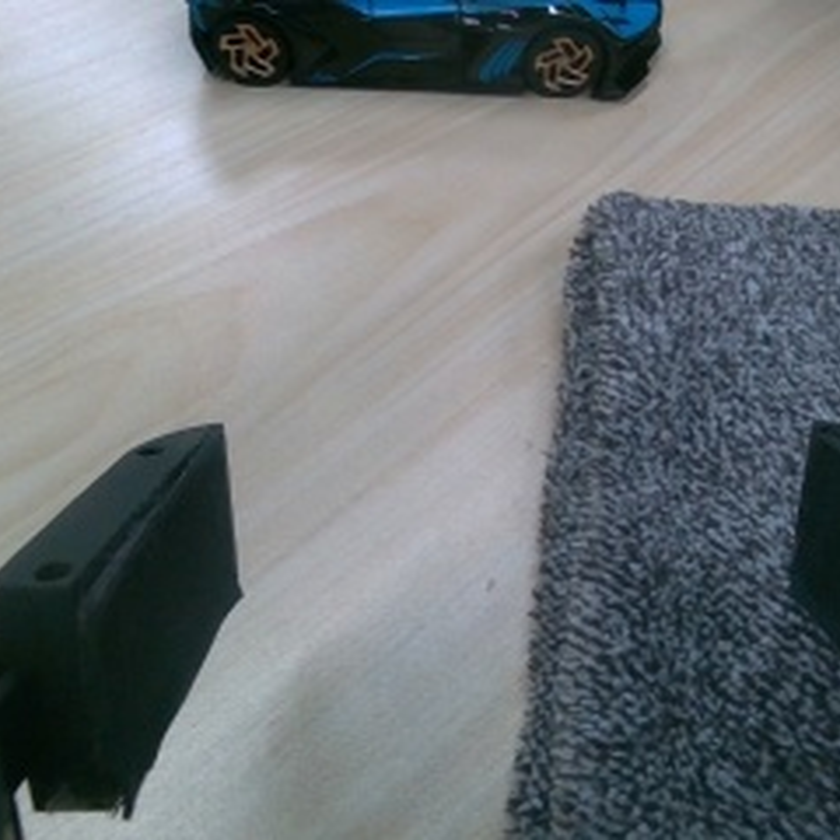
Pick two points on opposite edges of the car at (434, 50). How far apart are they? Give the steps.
Physical span ≈ 13.3 cm
Edges: (197, 50), (656, 50)
Span in the image = 656 - 197 = 459 px
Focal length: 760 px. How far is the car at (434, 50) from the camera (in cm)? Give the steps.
Depth = focal length · physical span / span in the image = 760 · 13.3 / 459 = 22.0 cm
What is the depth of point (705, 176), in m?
0.210
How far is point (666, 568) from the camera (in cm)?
12.0
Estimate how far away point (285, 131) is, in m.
0.216
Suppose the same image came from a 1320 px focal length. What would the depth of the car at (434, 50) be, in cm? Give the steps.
Depth = focal length · physical span / span in the image = 1320 · 13.3 / 459 = 38.2 cm
